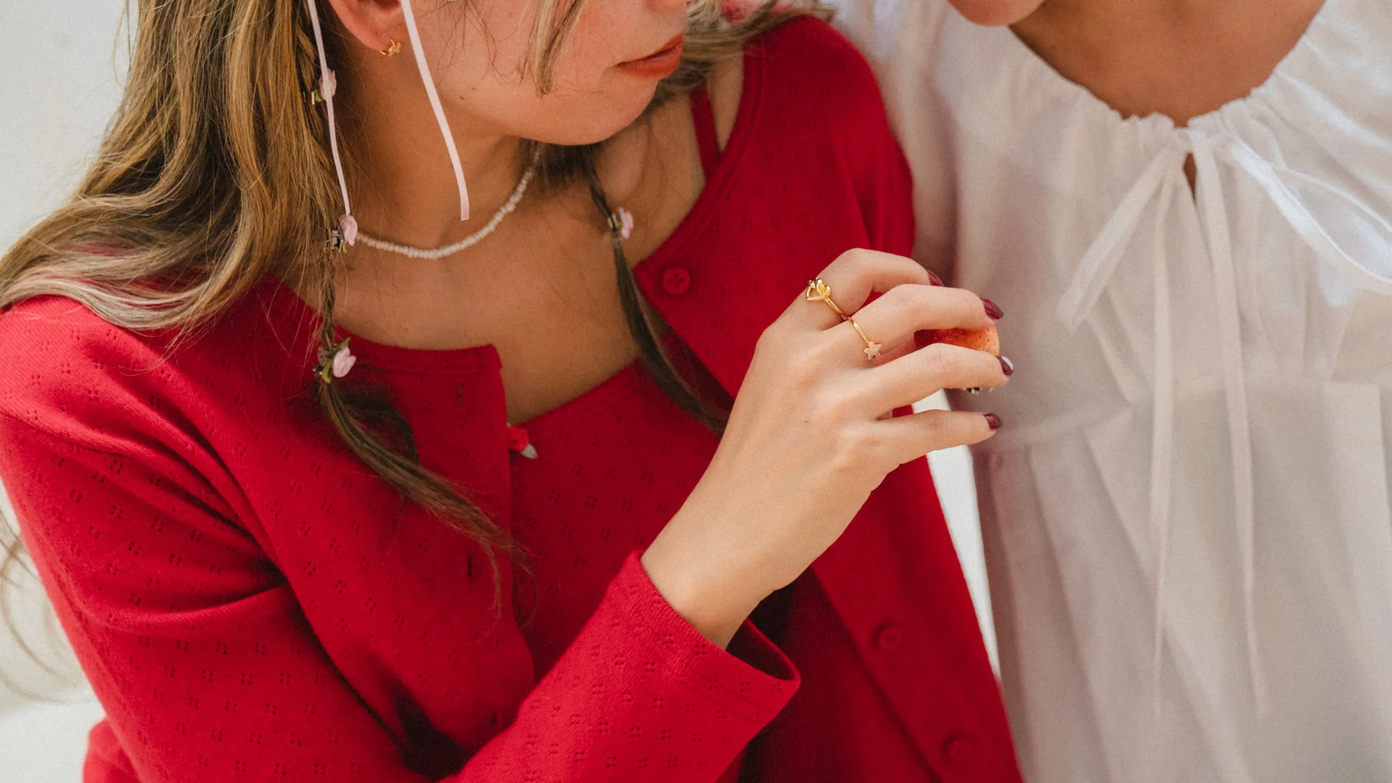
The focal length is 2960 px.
Q: Estimate the distance between the camera and the pearl necklace.
Options: 76 cm | 115 cm
A: 115 cm
